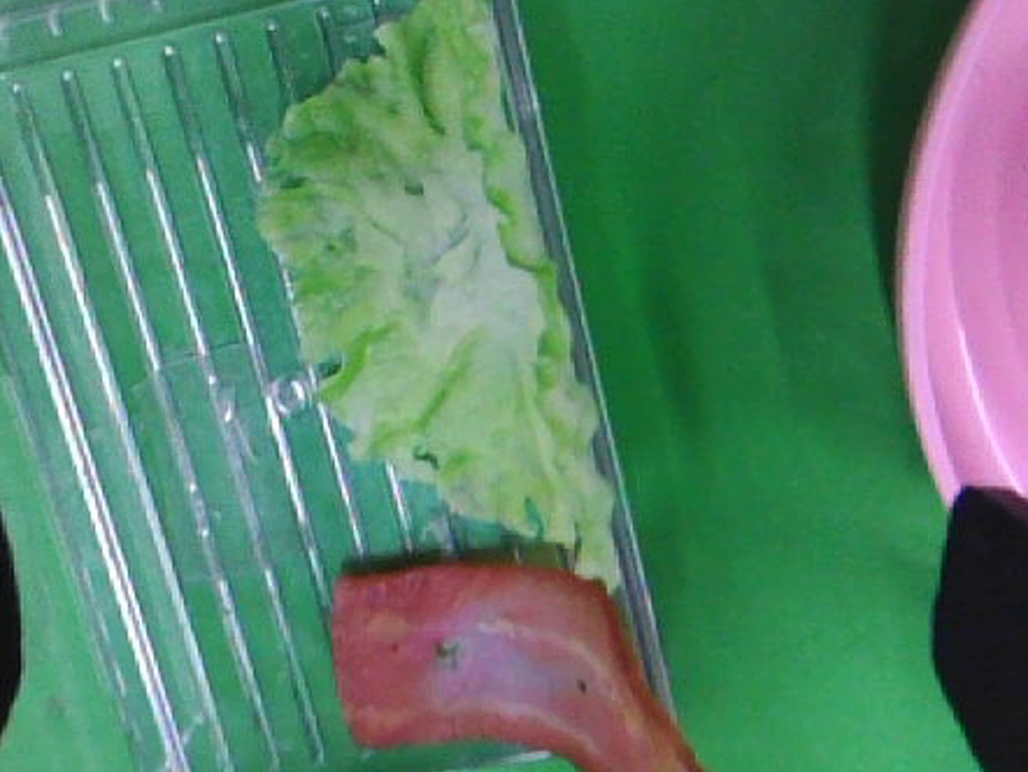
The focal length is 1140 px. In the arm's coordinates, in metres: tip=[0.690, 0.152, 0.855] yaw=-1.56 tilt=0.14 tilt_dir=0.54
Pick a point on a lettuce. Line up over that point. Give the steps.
Lettuce: at (424, 291)
Going straight down, the gripper lands at: (506, 290)
Offset right in the picture: about -0.017 m
Offset up in the picture: about -0.001 m
Picture right, in the arm's axes = (cos(yaw), sin(yaw)) = (cos(-1.56), sin(-1.56)) = (0.011, -1.000)
Picture up, in the arm's axes = (-sin(yaw), cos(yaw)) = (1.000, 0.011)
Move = offset right * picture right + offset up * picture up = -0.017 * (0.011, -1.000) + (-0.001) * (1.000, 0.011) = (-0.001, 0.017) m
Target = tip + move = (0.690, 0.152) + (-0.001, 0.017) = (0.689, 0.169) m
Distance to move = sqrt((-0.001)^2 + 0.017^2) = 0.017 m
Already lined up (within 0.02 m)? 0.017 < 0.02, so yes
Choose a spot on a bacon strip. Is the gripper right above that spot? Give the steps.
Bacon strip: at (505, 661)
Going straight down, the gripper lands at: (506, 290)
Offset right in the picture: about 0.002 m
Offset up in the picture: about -0.081 m
Picture right, in the arm's axes = (cos(yaw), sin(yaw)) = (cos(-1.56), sin(-1.56)) = (0.011, -1.000)
Picture up, in the arm's axes = (-sin(yaw), cos(yaw)) = (1.000, 0.011)
Move = offset right * picture right + offset up * picture up = 0.002 * (0.011, -1.000) + (-0.081) * (1.000, 0.011) = (-0.081, -0.003) m
Target = tip + move = (0.690, 0.152) + (-0.081, -0.003) = (0.609, 0.149) m
Distance to move = sqrt((-0.081)^2 + (-0.003)^2) = 0.081 m
Lined up (within 0.02 m)? 0.081 >= 0.02, so no
